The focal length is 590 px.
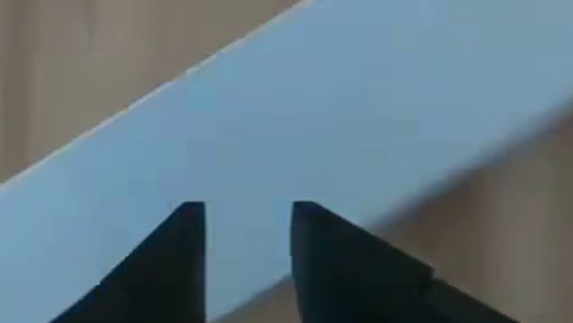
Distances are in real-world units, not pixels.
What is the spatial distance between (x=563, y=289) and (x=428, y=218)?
0.038 metres

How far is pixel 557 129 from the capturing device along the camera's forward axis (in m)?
0.155

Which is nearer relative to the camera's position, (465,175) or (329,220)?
(329,220)

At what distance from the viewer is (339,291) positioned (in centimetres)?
8.1

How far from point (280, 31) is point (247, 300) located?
0.210 feet

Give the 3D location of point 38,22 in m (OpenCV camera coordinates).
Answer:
(-0.058, -0.032, 0.129)

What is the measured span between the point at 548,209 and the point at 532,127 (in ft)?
0.067

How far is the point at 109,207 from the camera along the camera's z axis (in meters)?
0.135

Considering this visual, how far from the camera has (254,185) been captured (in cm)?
14.0

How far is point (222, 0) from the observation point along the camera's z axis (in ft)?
0.448

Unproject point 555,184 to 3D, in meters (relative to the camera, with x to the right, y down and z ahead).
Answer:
(0.064, 0.005, 0.156)

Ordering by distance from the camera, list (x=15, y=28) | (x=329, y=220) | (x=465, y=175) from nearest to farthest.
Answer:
(x=329, y=220) → (x=15, y=28) → (x=465, y=175)

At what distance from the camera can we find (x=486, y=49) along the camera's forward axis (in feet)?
0.490

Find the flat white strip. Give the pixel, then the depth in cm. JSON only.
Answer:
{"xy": [334, 102], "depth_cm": 14.3}

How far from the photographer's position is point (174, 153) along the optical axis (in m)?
0.136

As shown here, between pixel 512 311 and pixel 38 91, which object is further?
pixel 512 311

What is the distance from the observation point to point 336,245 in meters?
0.085

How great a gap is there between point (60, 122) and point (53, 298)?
4.1 centimetres
